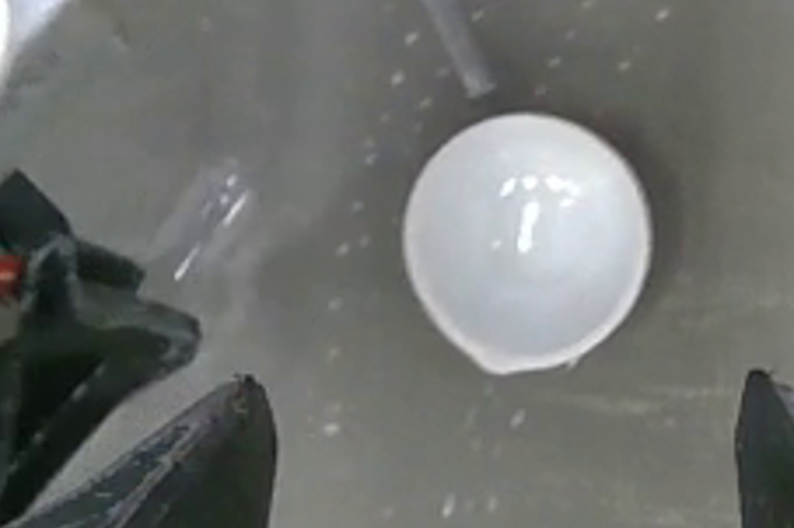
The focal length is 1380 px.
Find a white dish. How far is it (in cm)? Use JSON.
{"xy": [526, 232], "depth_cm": 36.3}
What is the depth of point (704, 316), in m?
0.364
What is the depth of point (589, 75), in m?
0.373
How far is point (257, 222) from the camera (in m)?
0.403
